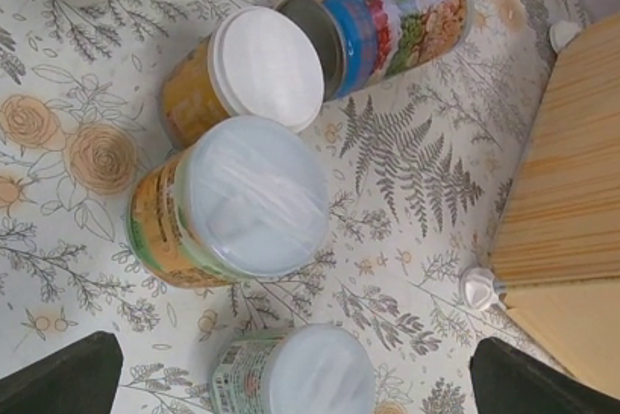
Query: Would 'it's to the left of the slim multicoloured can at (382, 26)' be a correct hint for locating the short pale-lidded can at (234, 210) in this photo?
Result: Yes.
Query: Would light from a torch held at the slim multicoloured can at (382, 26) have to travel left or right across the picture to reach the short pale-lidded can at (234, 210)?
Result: Left.
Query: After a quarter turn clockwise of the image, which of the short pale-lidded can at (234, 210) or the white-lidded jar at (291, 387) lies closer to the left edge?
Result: The white-lidded jar.
